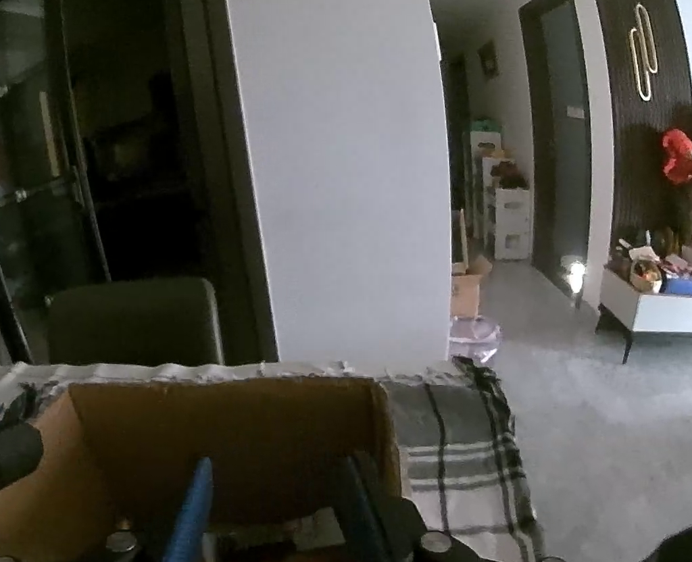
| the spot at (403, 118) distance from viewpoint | 118.6 centimeters |
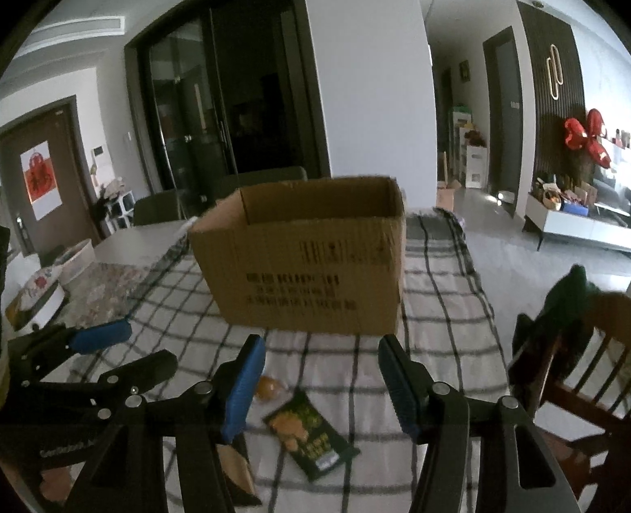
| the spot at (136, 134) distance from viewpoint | 153.1 centimeters |
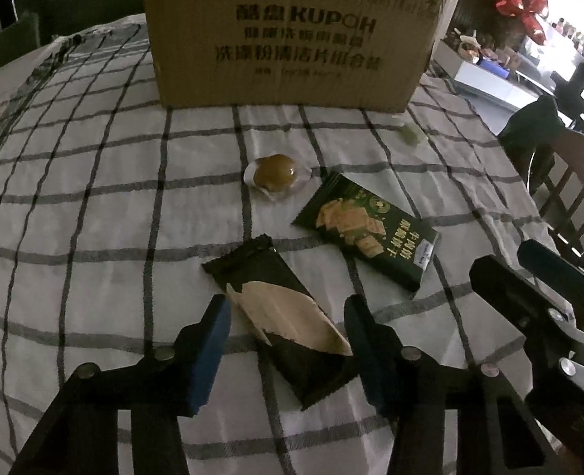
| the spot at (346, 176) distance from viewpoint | 19.5 centimeters |
